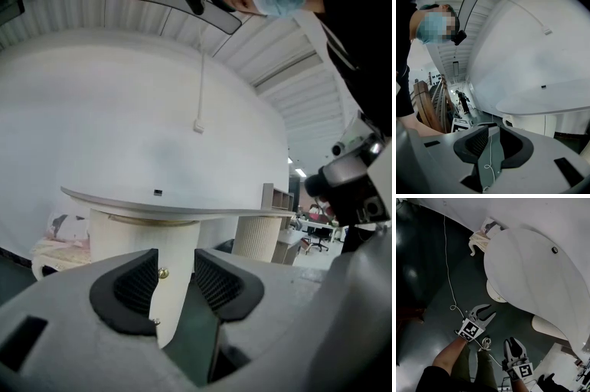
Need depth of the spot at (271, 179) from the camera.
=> Around 1.51 metres.
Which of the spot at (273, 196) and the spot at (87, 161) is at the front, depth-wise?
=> Pretty sure it's the spot at (87, 161).
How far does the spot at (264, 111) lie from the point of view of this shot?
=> Roughly 1.48 metres.
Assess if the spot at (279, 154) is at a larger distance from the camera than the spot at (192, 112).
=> Yes
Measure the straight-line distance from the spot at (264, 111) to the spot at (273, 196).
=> The distance is about 1.34 metres.
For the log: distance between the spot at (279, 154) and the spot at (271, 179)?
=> roughly 0.55 metres
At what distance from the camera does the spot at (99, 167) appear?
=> 0.55 metres from the camera.
